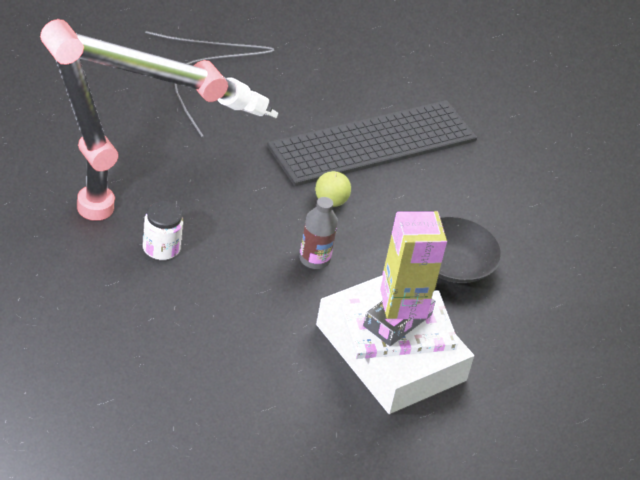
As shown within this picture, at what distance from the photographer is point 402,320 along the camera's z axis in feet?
9.311

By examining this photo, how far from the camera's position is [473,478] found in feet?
9.080

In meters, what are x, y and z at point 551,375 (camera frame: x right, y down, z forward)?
(0.426, 0.250, 2.963)

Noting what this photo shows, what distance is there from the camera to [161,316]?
2.941m

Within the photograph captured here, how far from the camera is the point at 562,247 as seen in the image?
3.215 m

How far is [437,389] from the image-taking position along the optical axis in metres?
2.886

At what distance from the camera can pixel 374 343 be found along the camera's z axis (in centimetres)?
284.3

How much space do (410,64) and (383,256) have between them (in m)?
0.621

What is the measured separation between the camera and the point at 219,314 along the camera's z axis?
296.4 centimetres

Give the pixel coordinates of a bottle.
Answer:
(319, 235)

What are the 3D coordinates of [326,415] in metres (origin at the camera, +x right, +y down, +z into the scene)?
(0.011, 0.308, 2.825)

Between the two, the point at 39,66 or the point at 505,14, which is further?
the point at 505,14

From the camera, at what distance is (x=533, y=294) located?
3.109 m

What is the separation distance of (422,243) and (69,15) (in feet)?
3.979

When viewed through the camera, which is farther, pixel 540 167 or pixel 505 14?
pixel 505 14

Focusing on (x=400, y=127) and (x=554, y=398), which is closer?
(x=554, y=398)

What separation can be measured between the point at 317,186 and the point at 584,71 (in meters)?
0.807

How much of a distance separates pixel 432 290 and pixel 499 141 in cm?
72.0
